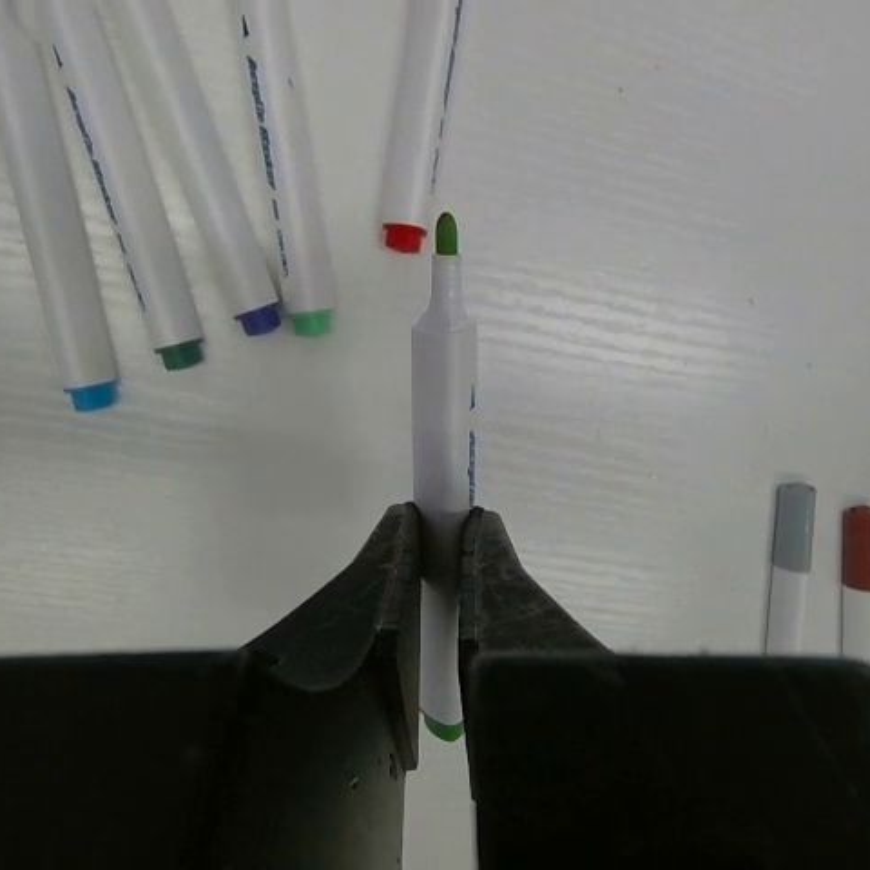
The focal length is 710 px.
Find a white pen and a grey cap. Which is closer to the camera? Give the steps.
White pen: pixel (40, 180), depth ≈ 17.8 cm
Grey cap: pixel (792, 497), depth ≈ 25.0 cm
Depths: 17.8 < 25.0
Closer to the camera: white pen
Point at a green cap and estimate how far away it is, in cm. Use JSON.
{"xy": [185, 354], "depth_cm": 19.4}
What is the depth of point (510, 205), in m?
0.211
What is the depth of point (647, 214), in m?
0.222
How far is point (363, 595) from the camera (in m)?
0.096
